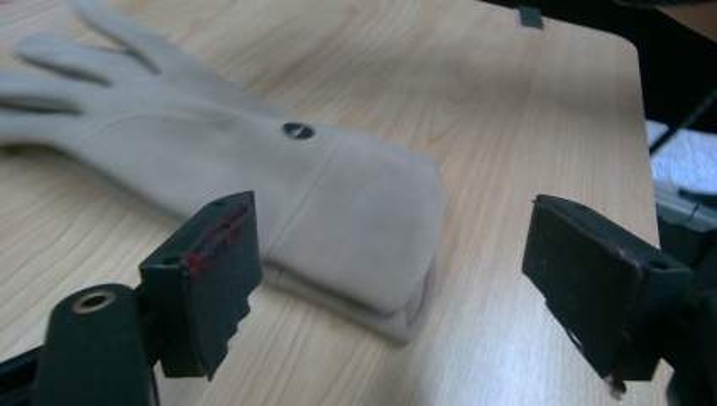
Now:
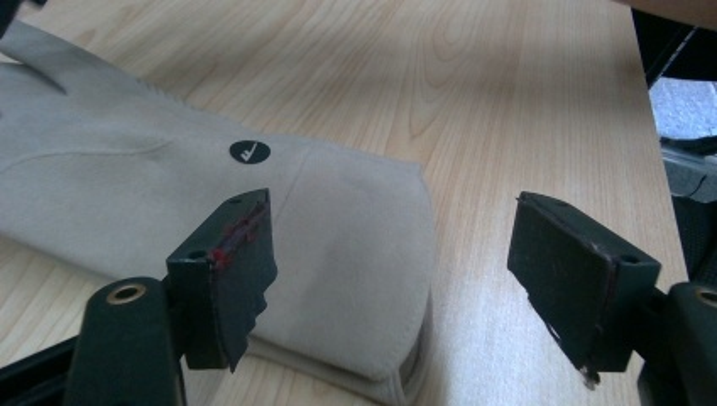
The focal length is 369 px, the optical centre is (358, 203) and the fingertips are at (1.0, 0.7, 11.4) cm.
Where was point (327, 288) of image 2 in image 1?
[352, 238]
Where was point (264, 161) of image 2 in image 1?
[310, 138]
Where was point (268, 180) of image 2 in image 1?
[309, 153]
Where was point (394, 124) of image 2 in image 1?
[416, 130]
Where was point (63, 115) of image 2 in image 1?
[157, 89]
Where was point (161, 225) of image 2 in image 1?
[223, 180]
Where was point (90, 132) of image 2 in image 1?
[176, 103]
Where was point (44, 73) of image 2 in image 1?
[146, 59]
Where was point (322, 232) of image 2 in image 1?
[351, 196]
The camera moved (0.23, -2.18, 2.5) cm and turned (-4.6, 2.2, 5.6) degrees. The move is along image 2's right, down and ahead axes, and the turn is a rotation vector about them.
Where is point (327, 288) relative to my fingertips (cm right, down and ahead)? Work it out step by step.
Match in image 1: (352, 238)
Lens distortion: small
Corrected for the turn = (352, 238) rotated by (4.6, -2.2, -5.6) degrees = (340, 209)
Shift in y = 209 - 288 = -79 px
Pixels from centre = 209 - 203 = 6 px
Depth = (focal length * move down - pixels from centre * move ahead) / shift = (369 * (-2.18) - 6 * 2.5) / (-79) = (-804.42 - 15) / (-79) = -819.42 / (-79) = 10.4 cm
Right of the camera = (x - centre x) * depth / focal length = (327 - 358) * 10.4 / 369 = -0.9 cm
Down from the camera = (y - centre y) * depth / focal length = (288 - 203) * 10.4 / 369 = 2.4 cm
From the fingertips = (right, down, depth) - fingertips = (-0.9, 2.4, 10.4) - (1.0, 0.7, 11.4) = (-1.9, 1.7, -1.0) cm
Between the fingers? maybe
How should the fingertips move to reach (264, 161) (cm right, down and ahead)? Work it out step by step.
Match in image 1: (310, 138)
Lens distortion: small
Corrected for the turn = (310, 138) rotated by (4.6, -2.2, -5.6) degrees = (287, 112)
Shift in y = 112 - 161 = -49 px
Pixels from centre = 112 - 203 = -91 px
Depth = (focal length * move down - pixels from centre * move ahead) / shift = (369 * (-2.18) - (-91) * 2.5) / (-49) = (-804.42 - (-227.5)) / (-49) = -576.92 / (-49) = 11.8 cm
Right of the camera = (x - centre x) * depth / focal length = (264 - 358) * 11.8 / 369 = -3.0 cm
Down from the camera = (y - centre y) * depth / focal length = (161 - 203) * 11.8 / 369 = -1.3 cm
From the fingertips = (right, down, depth) - fingertips = (-3.0, -1.3, 11.8) - (1.0, 0.7, 11.4) = (-4.0, -2.0, 0.4) cm
Between the fingers? no
